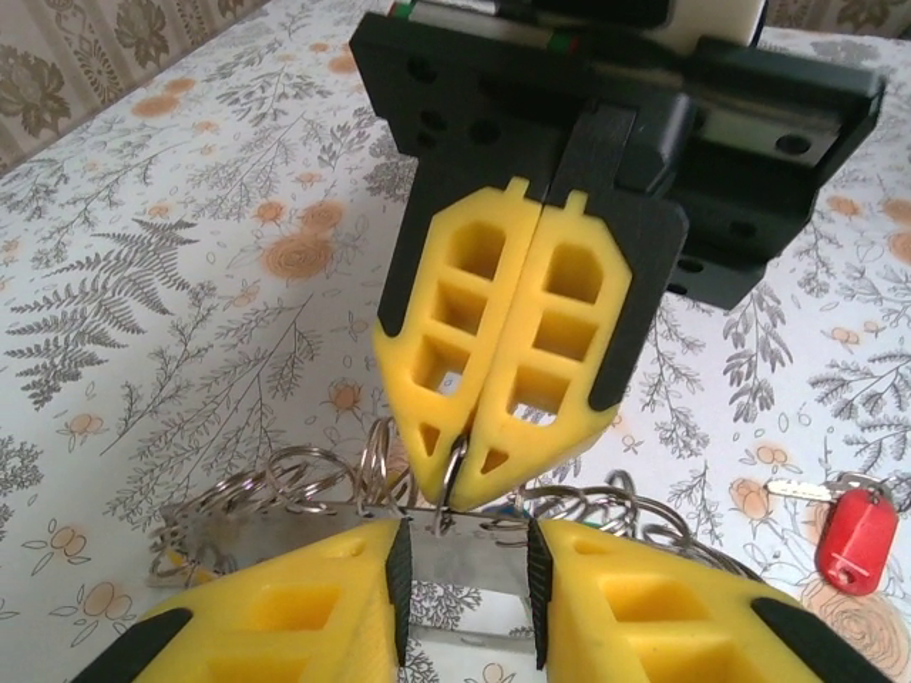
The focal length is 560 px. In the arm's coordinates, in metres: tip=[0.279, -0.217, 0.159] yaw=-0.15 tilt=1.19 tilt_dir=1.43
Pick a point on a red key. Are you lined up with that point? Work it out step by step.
Red key: pixel (856, 544)
Going straight down, the gripper lands: below the picture
Error right in the picture ≈ 0.154 m
Error up in the picture ≈ 0.052 m
Picture right, in the arm's axes = (cos(yaw), sin(yaw)) = (cos(-0.15), sin(-0.15)) = (0.989, -0.149)
Picture up, in the arm's axes = (-sin(yaw), cos(yaw)) = (0.149, 0.989)
Move = error right × picture right + error up × picture up = 0.154 × (0.989, -0.149) + 0.052 × (0.149, 0.989) = (0.160, 0.028) m
Target = tip + move = (0.279, -0.217) + (0.160, 0.028) = (0.439, -0.189) m
Distance to move = √(0.160² + 0.028²) = 0.162 m
Lined up (within 0.02 m)? 0.162 ≥ 0.02, so no
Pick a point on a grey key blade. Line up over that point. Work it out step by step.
Grey key blade: pixel (779, 487)
Going straight down, the gripper lands: below the picture
Error right in the picture ≈ 0.136 m
Error up in the picture ≈ 0.080 m
Picture right, in the arm's axes = (cos(yaw), sin(yaw)) = (cos(-0.15), sin(-0.15)) = (0.989, -0.149)
Picture up, in the arm's axes = (-sin(yaw), cos(yaw)) = (0.149, 0.989)
Move = error right × picture right + error up × picture up = 0.136 × (0.989, -0.149) + 0.080 × (0.149, 0.989) = (0.146, 0.059) m
Target = tip + move = (0.279, -0.217) + (0.146, 0.059) = (0.425, -0.158) m
Distance to move = √(0.146² + 0.059²) = 0.157 m
Lined up already (within 0.02 m)? 0.157 ≥ 0.02, so no
